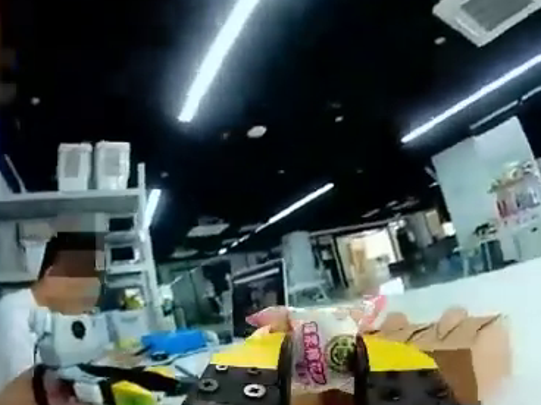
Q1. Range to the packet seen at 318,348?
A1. Roughly 10.4 cm from the viewpoint.

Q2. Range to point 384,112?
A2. Roughly 353.8 cm from the viewpoint.

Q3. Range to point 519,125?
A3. Roughly 296.6 cm from the viewpoint.

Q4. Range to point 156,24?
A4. Roughly 191.9 cm from the viewpoint.

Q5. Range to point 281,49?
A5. Roughly 241.3 cm from the viewpoint.

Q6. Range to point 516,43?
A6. Roughly 224.2 cm from the viewpoint.

